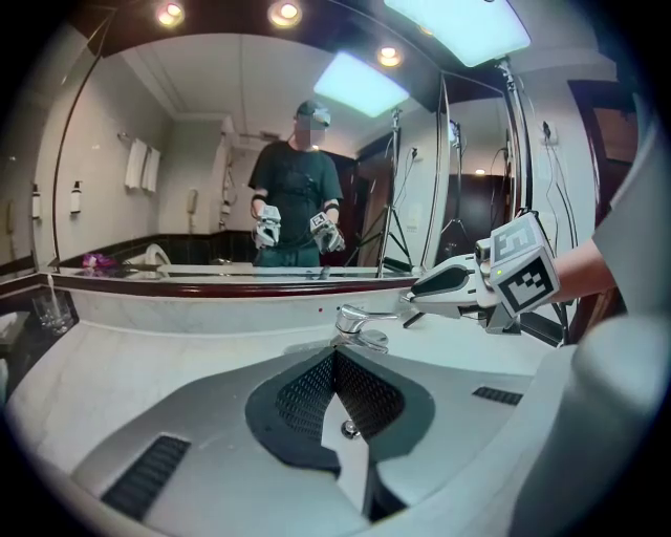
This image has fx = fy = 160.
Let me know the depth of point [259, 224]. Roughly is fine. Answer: 60cm
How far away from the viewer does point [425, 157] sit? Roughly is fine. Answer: 88cm
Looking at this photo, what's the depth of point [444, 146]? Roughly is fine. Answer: 73cm
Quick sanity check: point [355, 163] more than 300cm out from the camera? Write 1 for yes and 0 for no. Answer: 0
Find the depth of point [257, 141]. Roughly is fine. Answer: 155cm
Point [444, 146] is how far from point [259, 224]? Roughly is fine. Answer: 118cm
